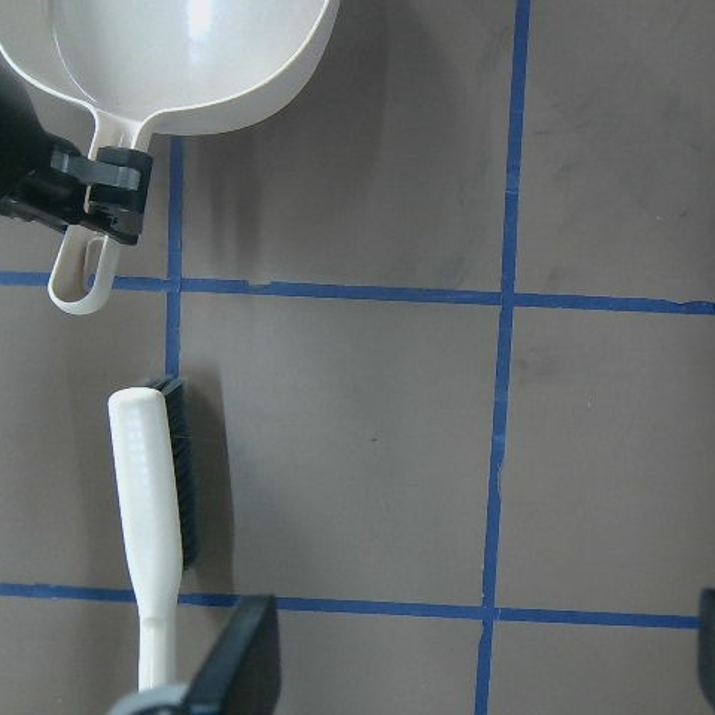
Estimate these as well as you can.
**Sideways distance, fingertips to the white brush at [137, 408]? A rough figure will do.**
left by 21 centimeters

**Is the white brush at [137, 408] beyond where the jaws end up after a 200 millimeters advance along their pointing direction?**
yes

